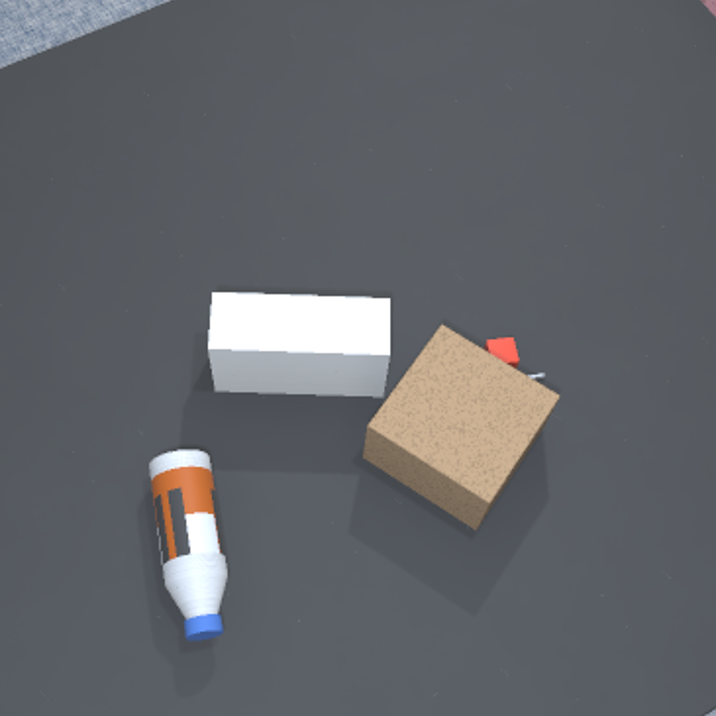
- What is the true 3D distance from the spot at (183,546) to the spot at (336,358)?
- 20.1 centimeters.
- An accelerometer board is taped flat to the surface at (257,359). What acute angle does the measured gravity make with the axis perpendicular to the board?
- 89°.
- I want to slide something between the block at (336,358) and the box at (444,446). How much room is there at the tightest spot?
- 1.7 centimeters.
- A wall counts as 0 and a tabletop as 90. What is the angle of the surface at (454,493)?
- 1°.
